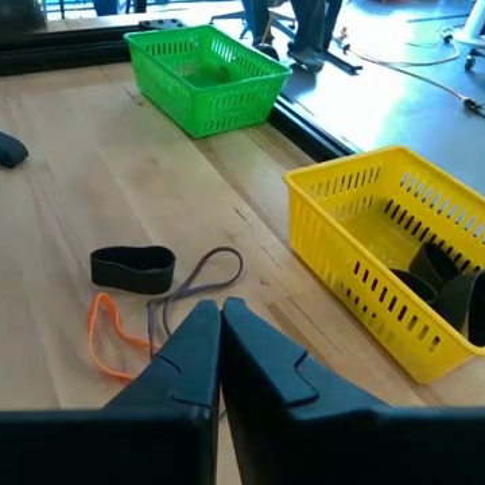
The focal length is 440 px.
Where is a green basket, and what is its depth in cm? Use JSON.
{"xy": [202, 89], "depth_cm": 38.0}
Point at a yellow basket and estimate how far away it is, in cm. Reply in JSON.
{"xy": [379, 202], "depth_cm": 34.2}
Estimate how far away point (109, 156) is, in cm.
39.2
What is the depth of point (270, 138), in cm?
43.4
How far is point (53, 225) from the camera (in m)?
0.321
